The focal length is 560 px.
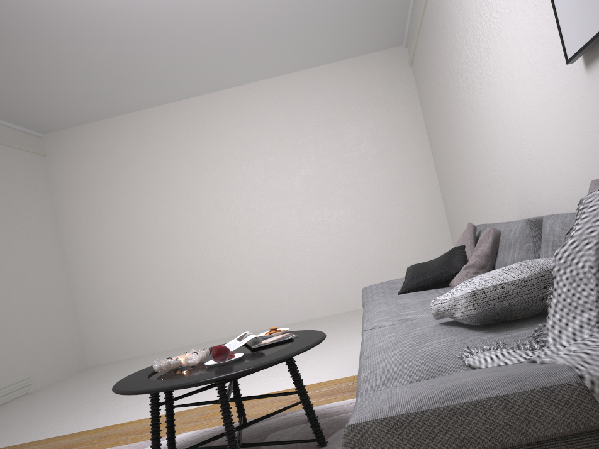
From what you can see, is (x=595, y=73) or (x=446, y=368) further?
(x=595, y=73)

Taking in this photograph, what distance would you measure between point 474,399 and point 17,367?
639cm

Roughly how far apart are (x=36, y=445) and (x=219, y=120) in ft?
15.8

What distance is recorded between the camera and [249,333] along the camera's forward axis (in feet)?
8.98

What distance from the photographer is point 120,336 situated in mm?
7540

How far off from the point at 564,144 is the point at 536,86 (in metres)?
0.40

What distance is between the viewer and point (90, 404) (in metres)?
4.69

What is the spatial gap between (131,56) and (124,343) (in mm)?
3769

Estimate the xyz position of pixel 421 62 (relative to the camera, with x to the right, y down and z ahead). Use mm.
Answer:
(1398, -1861, 6357)

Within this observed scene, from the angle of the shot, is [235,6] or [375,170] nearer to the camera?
[235,6]

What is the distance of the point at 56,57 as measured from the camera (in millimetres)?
5511

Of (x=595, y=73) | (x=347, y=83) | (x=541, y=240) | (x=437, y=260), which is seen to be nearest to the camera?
(x=595, y=73)

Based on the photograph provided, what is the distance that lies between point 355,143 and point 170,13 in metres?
2.98

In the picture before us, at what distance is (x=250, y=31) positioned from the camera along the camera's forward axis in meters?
5.83

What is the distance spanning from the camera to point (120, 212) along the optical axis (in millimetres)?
7597

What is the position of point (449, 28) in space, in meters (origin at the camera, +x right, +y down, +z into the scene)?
(1.24, -1.62, 4.58)

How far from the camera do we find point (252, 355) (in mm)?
2394

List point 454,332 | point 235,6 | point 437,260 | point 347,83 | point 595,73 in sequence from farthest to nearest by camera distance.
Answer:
point 347,83 → point 235,6 → point 437,260 → point 595,73 → point 454,332

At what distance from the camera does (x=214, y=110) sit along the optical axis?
7483 mm

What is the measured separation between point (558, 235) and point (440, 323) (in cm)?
57

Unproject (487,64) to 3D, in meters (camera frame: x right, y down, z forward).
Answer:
(1.26, -1.07, 3.69)

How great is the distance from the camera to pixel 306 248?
727cm

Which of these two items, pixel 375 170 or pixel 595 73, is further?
pixel 375 170
